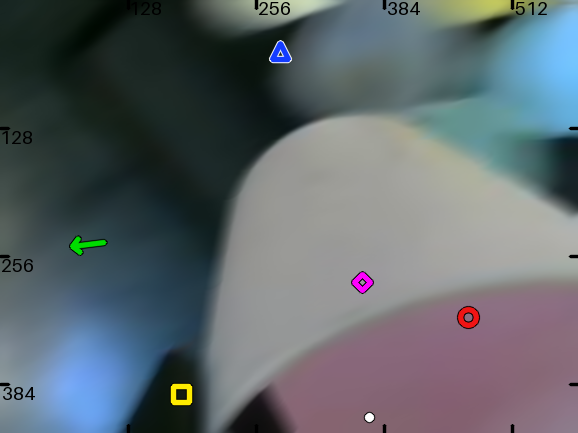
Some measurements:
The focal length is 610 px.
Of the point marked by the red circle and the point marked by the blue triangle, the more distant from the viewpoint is the point marked by the blue triangle.
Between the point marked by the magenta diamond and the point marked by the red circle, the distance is 5.9 cm.
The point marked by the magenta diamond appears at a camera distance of 8.3 cm.
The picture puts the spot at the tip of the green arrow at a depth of 37.0 cm.
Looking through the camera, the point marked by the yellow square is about 8.3 cm away.
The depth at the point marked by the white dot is 13.3 cm.
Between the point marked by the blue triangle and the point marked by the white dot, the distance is 30.3 cm.
